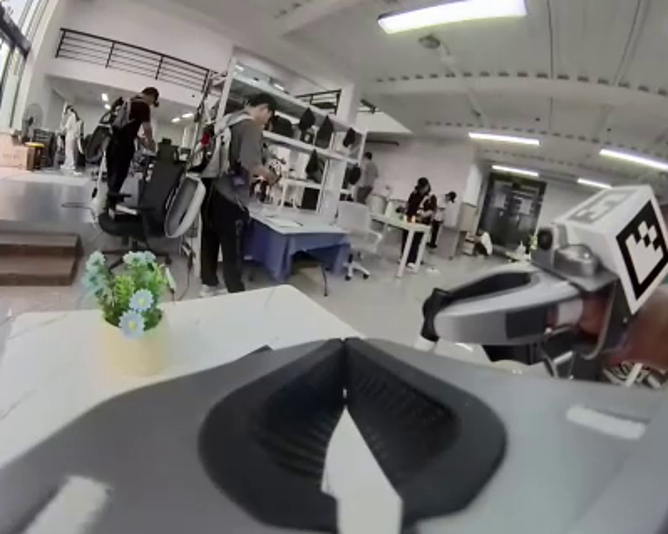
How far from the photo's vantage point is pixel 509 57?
1.792 m

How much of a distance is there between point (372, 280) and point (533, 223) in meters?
4.298

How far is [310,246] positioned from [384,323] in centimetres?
96.4

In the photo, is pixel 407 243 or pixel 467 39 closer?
pixel 467 39

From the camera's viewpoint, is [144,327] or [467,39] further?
[467,39]

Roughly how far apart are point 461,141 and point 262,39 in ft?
13.725

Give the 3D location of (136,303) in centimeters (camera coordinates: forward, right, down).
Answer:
(30.4, -27.3, 6.2)

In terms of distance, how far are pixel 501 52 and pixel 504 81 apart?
21.36 inches

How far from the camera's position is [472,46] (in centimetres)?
182.3

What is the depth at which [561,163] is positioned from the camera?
13.050 ft

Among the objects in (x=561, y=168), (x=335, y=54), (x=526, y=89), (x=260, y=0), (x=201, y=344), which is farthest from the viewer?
(x=561, y=168)

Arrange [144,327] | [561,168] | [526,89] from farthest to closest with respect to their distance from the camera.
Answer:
[561,168] > [526,89] > [144,327]

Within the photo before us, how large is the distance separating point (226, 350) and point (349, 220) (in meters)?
2.735

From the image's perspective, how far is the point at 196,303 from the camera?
580 mm

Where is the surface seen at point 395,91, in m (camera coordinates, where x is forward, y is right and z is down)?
(3.220, 0.978, -2.672)

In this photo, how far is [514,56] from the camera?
5.689 feet

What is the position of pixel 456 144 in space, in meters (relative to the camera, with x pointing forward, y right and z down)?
(4.477, 2.549, -2.436)

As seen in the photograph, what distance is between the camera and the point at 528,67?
1836 mm

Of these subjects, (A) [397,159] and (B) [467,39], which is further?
(A) [397,159]

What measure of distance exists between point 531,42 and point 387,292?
10.163 feet

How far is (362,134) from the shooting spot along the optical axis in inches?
123.74

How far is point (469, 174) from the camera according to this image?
176.02 inches

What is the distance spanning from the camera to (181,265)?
2.285 metres
